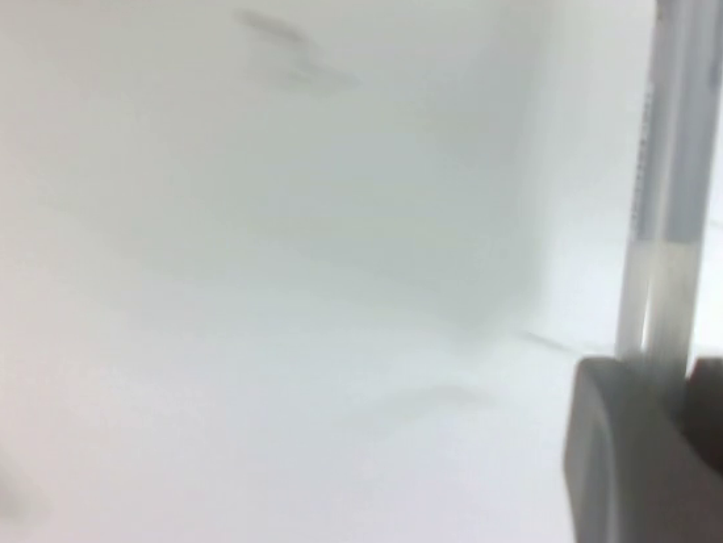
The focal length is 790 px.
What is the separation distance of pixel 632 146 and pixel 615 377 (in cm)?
6.9

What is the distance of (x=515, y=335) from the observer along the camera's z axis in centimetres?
16.6

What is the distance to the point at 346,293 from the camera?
0.535 feet

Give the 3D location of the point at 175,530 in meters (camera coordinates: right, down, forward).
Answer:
(-0.040, 0.056, 0.173)

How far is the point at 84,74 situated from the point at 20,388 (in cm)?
6.7

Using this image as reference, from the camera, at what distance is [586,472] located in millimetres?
106

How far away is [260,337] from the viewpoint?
164 millimetres

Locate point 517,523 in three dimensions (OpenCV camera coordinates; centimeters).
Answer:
(3.4, 5.5, 17.5)

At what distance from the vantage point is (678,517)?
0.241 feet

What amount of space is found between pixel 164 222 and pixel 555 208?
79mm

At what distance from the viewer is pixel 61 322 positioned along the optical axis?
0.537 feet

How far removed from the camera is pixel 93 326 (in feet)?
0.538

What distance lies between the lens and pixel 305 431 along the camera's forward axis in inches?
6.66

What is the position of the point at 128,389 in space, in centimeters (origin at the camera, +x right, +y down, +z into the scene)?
(-4.9, 2.5, 16.6)

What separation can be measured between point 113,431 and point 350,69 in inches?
3.54

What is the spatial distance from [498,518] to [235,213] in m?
0.087

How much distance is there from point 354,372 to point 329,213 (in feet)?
0.112

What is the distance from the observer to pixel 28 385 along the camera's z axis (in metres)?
0.166
